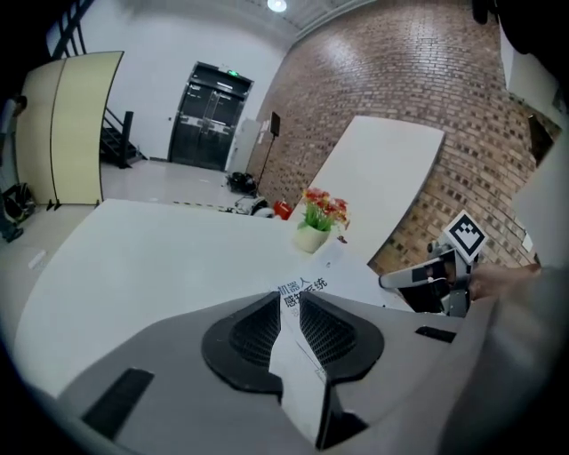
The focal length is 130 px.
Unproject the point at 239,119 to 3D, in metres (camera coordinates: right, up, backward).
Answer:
(-1.571, 3.524, -3.628)

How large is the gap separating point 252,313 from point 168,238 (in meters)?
0.30

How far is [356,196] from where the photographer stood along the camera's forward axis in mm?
954

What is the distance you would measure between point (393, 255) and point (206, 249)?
121.1 centimetres

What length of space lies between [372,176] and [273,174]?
1921mm

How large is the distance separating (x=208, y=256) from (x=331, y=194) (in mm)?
1090

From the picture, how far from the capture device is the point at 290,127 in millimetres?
2137

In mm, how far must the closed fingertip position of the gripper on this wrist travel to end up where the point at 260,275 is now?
192

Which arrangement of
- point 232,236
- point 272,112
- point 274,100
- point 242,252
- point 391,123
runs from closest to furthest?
1. point 242,252
2. point 232,236
3. point 391,123
4. point 272,112
5. point 274,100

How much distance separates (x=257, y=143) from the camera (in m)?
3.35

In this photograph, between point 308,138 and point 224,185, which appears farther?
point 224,185

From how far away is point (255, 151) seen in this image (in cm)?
340.2

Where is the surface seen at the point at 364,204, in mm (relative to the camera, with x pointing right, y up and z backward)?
(564, 153, -900)

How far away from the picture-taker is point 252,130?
3.27 meters

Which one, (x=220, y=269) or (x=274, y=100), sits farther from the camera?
(x=274, y=100)

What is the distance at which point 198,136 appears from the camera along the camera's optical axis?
3357mm

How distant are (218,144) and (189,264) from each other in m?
4.99

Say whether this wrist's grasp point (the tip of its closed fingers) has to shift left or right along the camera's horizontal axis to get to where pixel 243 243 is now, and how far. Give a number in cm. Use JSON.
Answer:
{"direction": "left", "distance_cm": 12.5}

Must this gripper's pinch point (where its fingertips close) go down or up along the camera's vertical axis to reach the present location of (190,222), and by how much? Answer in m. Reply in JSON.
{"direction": "up", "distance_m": 0.062}

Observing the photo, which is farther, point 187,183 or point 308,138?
point 187,183

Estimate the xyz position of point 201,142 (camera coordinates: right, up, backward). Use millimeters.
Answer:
(-2775, 2696, -3506)

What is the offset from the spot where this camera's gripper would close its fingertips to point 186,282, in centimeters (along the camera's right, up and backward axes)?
(-18.5, -4.7, -8.4)

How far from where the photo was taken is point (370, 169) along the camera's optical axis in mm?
912

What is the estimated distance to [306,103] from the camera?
180.9cm

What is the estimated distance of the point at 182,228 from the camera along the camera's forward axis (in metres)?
0.30

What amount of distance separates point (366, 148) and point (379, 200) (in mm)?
501

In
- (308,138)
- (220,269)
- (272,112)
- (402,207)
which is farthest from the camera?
(272,112)
